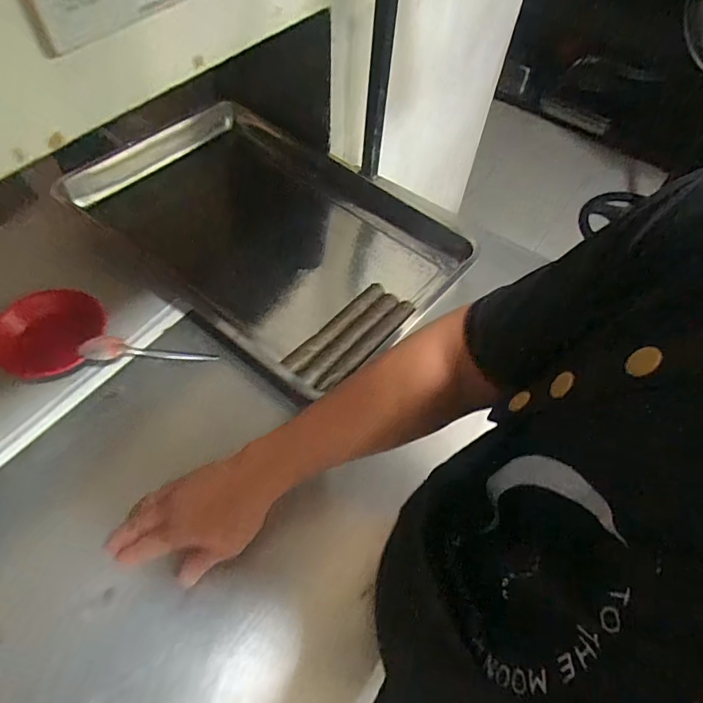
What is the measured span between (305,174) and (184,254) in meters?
0.286

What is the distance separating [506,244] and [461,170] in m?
0.919

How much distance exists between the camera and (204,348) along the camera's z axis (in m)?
0.656

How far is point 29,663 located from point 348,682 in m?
0.318

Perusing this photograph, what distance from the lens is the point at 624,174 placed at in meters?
2.144

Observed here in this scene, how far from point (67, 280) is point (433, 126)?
107.0 centimetres

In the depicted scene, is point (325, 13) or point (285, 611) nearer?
point (285, 611)

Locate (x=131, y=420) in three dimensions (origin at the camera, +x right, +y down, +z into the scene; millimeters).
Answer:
(-278, 89, 594)

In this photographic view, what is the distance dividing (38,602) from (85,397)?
0.235m

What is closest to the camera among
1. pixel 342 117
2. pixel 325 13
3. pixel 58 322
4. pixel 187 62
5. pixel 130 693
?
pixel 130 693

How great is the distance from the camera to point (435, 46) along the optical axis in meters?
1.093

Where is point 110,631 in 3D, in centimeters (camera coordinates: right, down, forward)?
(-24.6, 28.8, 46.3)

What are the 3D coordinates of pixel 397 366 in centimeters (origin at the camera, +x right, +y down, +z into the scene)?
(4.3, 1.5, 43.4)

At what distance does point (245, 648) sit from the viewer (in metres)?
0.462

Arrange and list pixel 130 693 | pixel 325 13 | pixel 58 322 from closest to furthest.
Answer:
pixel 130 693 → pixel 58 322 → pixel 325 13

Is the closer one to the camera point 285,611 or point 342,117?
point 285,611

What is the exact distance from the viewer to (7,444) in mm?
587

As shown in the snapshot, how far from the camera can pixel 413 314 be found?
0.684 m

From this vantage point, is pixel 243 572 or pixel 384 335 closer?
pixel 243 572

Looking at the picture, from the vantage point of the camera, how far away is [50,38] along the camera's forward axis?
433mm

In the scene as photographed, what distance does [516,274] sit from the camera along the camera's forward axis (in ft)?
2.715

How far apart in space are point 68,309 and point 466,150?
1.311 meters

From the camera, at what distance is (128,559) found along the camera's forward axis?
0.434 m
